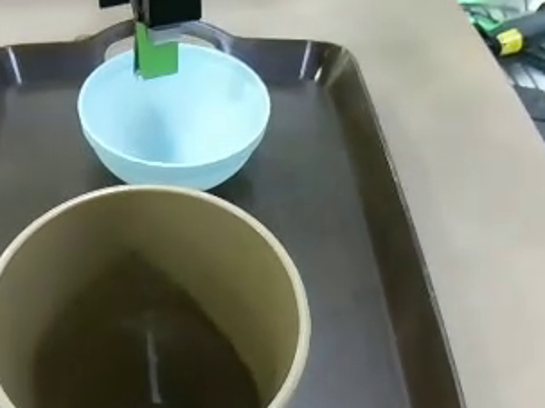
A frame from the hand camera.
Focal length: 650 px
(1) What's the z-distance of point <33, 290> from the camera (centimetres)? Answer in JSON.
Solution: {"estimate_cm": 18.5}
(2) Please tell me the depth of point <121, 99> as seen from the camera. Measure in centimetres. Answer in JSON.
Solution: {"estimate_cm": 38.4}
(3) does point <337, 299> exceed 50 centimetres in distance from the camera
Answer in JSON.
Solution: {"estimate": false}
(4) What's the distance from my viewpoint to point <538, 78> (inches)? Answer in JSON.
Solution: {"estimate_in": 31.8}
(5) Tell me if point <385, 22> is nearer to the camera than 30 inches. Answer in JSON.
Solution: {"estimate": true}
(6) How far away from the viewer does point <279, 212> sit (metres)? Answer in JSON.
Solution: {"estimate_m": 0.404}
